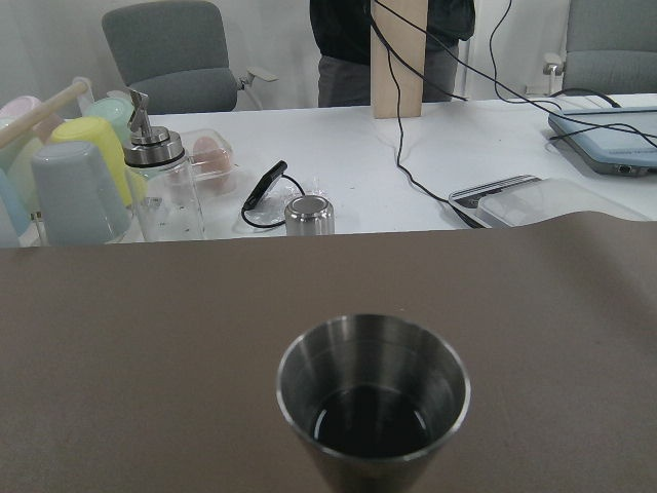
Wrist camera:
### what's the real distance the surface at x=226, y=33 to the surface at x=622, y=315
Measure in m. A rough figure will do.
Best guess: 2.09 metres.

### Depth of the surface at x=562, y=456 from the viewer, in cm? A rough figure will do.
Estimated at 22 centimetres.

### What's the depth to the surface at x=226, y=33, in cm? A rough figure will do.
Its depth is about 205 centimetres.

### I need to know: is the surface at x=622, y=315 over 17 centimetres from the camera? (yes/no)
Yes

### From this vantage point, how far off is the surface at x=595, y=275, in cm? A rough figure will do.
Looks like 34 centimetres.

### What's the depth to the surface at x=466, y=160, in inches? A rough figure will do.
Looks like 30 inches.

